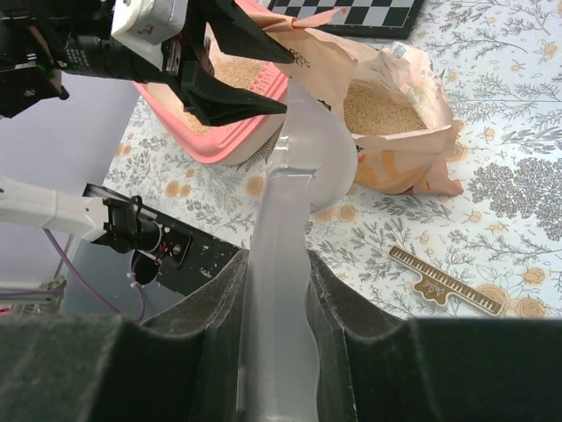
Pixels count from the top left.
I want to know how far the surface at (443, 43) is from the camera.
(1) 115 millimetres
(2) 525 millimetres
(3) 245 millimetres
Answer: (2) 525 millimetres
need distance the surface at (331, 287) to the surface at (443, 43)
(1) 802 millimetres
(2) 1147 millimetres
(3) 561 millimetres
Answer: (3) 561 millimetres
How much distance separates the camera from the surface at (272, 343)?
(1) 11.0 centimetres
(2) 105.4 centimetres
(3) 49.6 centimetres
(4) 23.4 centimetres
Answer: (1) 11.0 centimetres
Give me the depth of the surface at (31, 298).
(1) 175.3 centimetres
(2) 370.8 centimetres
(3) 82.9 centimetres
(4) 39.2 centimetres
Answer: (3) 82.9 centimetres
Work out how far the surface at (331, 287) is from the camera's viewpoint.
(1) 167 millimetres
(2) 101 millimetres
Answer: (2) 101 millimetres
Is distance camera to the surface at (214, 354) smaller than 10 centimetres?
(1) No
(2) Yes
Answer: (2) Yes
